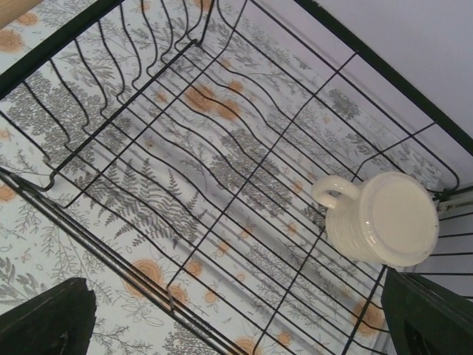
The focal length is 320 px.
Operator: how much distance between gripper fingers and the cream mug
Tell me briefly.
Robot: Looks like 278 mm.
